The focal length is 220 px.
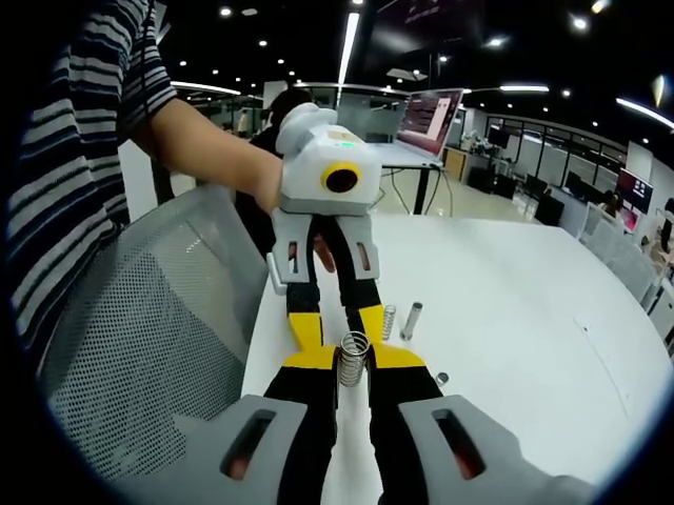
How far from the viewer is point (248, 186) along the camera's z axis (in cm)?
21.6

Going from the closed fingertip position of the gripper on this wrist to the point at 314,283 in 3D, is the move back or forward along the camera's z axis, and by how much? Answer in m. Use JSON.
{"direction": "forward", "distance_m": 0.033}

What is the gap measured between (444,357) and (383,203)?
260.7 cm

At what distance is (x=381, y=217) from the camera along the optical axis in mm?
591

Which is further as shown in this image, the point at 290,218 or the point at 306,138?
the point at 290,218

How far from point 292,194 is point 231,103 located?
5943mm

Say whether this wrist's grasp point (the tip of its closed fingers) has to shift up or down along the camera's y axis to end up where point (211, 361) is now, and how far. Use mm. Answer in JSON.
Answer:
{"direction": "down", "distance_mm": 64}

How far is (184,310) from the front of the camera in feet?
0.624

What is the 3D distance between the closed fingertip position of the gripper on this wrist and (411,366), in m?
0.052

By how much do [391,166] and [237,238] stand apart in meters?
0.425

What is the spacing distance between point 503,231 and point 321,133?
68.6 centimetres

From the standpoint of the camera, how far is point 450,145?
4291 millimetres

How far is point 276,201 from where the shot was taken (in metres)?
0.192

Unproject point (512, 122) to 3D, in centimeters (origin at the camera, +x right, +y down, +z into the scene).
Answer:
(393.5, -301.3, 350.8)

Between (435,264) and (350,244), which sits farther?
(435,264)

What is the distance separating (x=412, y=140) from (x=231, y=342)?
77.2 centimetres

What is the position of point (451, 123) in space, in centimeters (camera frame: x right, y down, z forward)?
(29.1, -34.9, 49.4)

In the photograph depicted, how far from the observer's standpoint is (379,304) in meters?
0.166

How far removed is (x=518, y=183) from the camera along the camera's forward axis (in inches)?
144.74

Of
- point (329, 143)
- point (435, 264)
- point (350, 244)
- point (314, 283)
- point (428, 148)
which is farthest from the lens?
point (428, 148)

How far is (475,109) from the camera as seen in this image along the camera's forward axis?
409.2 cm

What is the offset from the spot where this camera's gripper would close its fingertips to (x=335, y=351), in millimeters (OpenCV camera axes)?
(-9, -12, -24)

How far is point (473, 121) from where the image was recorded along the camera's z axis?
168.14 inches

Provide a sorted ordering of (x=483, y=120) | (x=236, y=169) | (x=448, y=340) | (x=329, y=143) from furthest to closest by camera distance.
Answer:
(x=483, y=120) → (x=448, y=340) → (x=236, y=169) → (x=329, y=143)

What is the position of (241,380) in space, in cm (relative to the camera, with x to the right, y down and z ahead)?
(-12.9, 16.2, 22.2)

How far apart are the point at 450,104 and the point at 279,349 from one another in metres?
0.705

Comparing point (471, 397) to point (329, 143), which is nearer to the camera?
point (329, 143)
